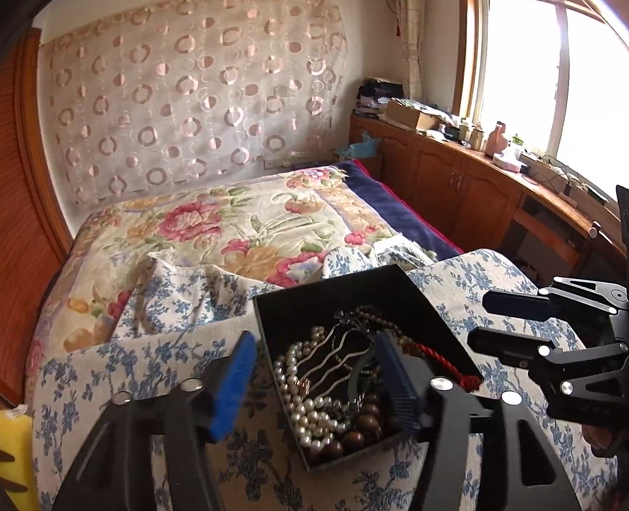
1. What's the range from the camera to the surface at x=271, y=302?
18.6 cm
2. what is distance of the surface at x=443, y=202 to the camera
136.7 cm
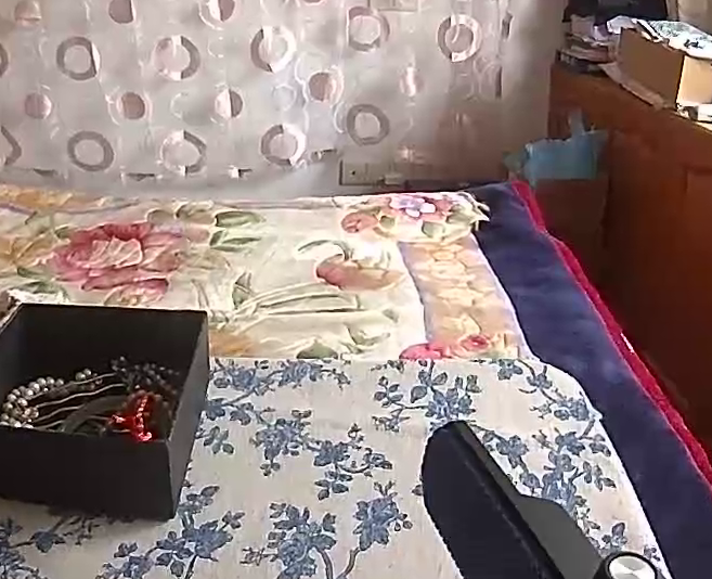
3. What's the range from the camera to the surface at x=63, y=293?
108.7 cm
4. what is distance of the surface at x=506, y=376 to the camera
46.6 cm
